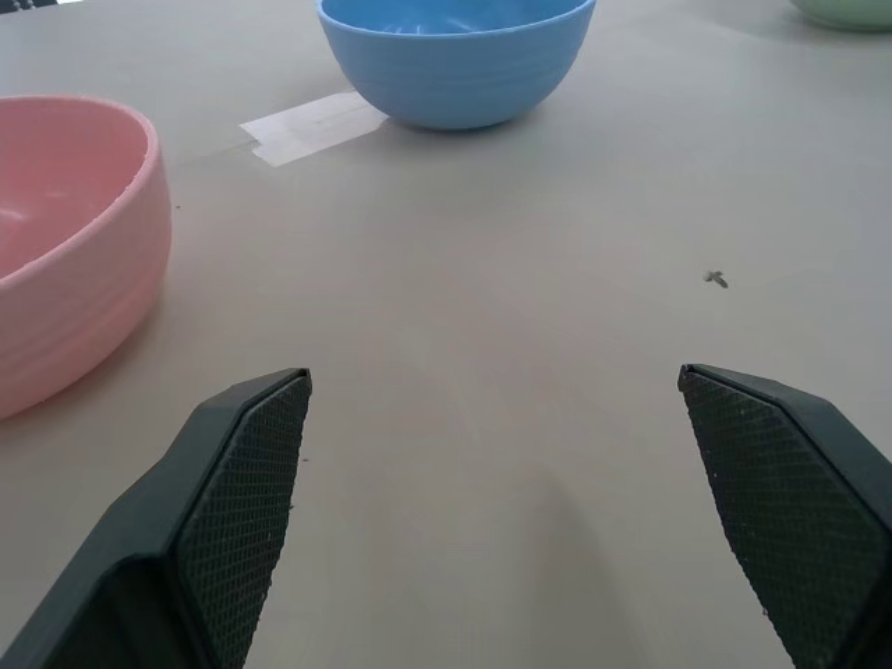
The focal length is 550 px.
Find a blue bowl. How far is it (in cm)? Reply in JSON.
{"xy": [453, 57], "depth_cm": 22.9}
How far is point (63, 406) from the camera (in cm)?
17.7
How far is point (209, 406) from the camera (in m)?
0.079
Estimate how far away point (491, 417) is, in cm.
16.2
